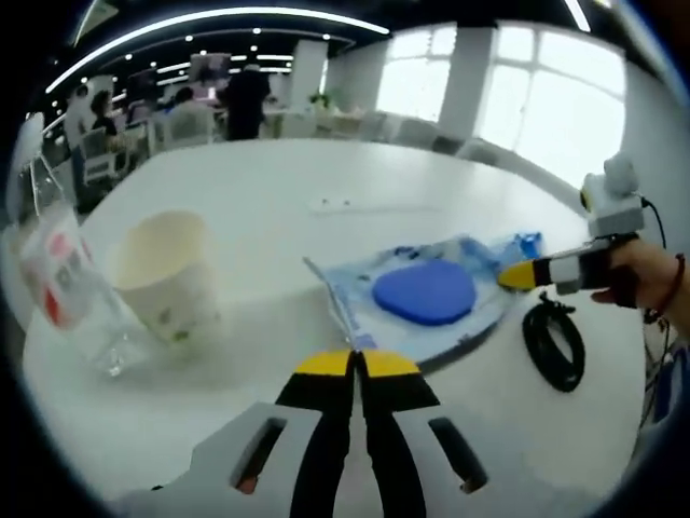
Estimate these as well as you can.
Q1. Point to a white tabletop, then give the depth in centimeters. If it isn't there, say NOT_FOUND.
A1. (431, 183), 52.4 cm

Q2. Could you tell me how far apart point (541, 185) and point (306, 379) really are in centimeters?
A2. 257.4 cm

